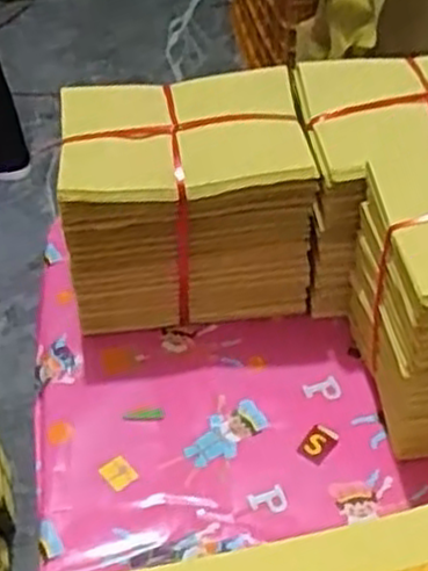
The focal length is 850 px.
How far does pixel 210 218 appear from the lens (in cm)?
53.6

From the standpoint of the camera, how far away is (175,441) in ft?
1.754

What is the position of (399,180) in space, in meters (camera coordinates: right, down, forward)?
(0.123, -0.069, 0.567)

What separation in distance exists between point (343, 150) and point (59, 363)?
0.241 m

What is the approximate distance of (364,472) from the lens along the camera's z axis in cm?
51.8

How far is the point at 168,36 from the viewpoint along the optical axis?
2285 millimetres

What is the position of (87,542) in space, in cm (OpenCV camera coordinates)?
(-7.4, 15.1, 49.3)

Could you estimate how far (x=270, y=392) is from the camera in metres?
0.560

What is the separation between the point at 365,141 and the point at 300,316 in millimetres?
130

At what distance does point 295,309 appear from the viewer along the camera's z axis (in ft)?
1.972

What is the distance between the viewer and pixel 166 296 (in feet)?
1.906

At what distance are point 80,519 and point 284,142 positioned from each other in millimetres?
270

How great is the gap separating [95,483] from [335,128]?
0.273 m

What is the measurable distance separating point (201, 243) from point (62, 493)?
0.180m

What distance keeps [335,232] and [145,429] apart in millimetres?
176

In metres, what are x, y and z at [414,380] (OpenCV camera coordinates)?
(0.110, 0.052, 0.466)

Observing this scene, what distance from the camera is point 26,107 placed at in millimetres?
1971

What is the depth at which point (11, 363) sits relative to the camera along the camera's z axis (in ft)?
5.180
